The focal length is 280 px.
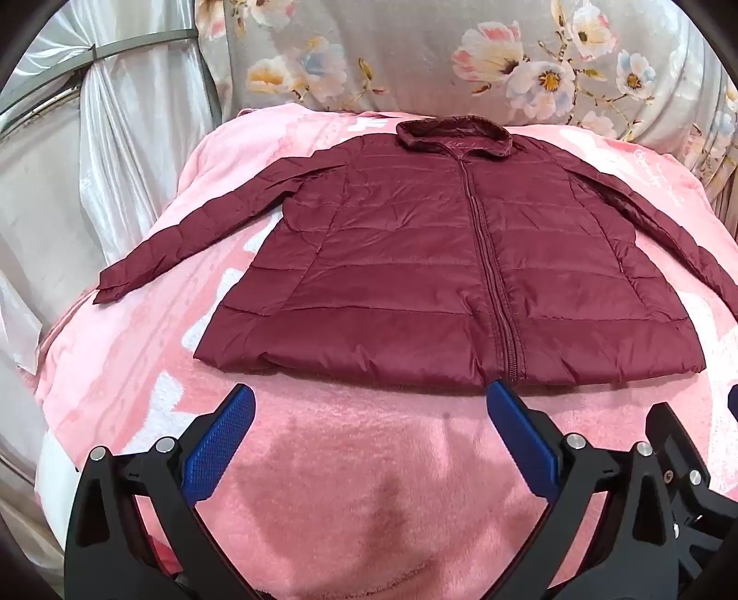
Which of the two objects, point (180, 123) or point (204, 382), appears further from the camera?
point (180, 123)

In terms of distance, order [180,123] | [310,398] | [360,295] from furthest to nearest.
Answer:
[180,123] → [360,295] → [310,398]

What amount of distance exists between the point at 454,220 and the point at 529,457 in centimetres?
26.6

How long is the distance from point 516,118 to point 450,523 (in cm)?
84.1

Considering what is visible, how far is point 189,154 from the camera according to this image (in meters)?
0.548

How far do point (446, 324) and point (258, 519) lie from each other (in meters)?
0.189

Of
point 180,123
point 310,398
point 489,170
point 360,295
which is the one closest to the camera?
point 310,398

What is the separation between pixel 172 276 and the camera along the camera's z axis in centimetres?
32.4

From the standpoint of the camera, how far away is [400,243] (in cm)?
27.4

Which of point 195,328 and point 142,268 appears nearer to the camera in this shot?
point 195,328

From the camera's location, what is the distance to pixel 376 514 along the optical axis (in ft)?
0.454

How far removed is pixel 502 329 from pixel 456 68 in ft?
2.133

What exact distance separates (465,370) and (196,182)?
643 mm

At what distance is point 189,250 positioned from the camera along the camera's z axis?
1.124 ft

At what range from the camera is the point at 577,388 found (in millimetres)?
166

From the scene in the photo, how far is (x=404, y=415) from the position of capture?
183 mm

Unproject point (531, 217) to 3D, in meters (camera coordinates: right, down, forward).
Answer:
(0.192, -0.098, 0.285)

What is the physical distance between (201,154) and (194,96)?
0.177 meters

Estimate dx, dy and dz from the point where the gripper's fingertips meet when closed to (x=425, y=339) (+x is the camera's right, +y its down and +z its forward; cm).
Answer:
(3.7, -0.9, 4.8)

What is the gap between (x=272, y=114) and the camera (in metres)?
0.590

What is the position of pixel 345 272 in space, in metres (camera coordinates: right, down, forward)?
(-0.021, -0.025, 0.255)

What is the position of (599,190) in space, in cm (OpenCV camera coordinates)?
(37.8, -18.0, 32.3)

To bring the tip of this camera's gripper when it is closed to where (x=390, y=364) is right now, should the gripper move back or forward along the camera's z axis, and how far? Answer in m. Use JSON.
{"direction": "forward", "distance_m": 0.041}

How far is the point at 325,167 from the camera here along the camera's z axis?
428mm

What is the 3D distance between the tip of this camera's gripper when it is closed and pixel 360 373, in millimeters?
48

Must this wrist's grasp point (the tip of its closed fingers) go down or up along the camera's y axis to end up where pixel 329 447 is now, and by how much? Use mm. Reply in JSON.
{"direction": "down", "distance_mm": 65}

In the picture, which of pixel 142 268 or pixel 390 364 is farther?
pixel 142 268
